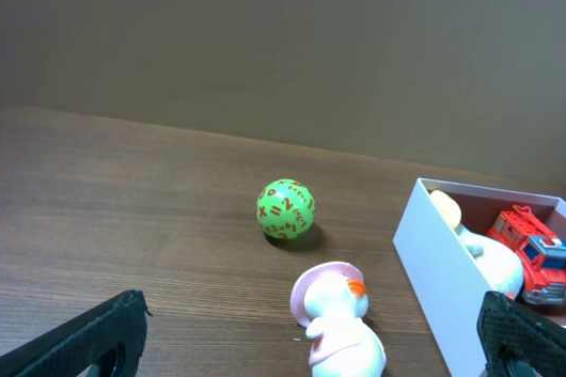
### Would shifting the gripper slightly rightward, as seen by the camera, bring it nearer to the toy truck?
yes

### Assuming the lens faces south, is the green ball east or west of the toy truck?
east

